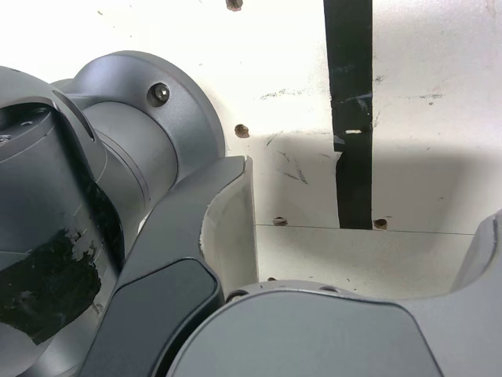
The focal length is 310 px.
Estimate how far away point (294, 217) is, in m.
0.212
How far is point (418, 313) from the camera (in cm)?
5.5
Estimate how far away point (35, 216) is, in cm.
9.8
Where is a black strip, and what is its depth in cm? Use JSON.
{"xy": [349, 21], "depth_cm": 13.8}
